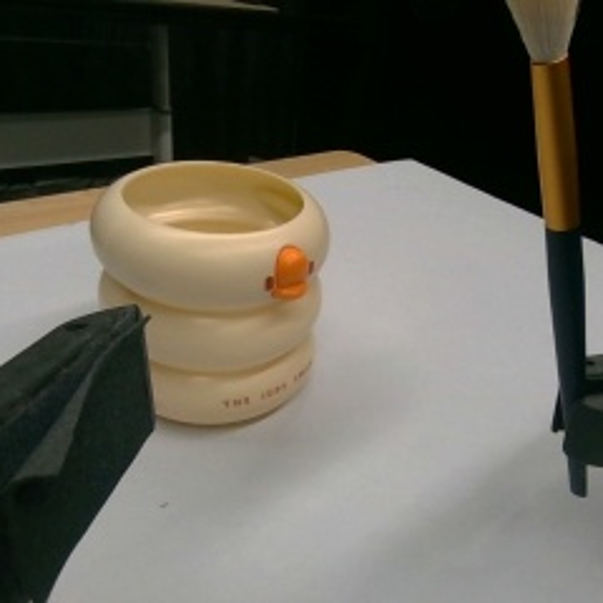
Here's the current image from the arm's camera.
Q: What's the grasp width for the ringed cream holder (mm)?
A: 97
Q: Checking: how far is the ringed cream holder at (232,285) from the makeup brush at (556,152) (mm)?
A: 138
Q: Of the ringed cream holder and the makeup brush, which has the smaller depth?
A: makeup brush
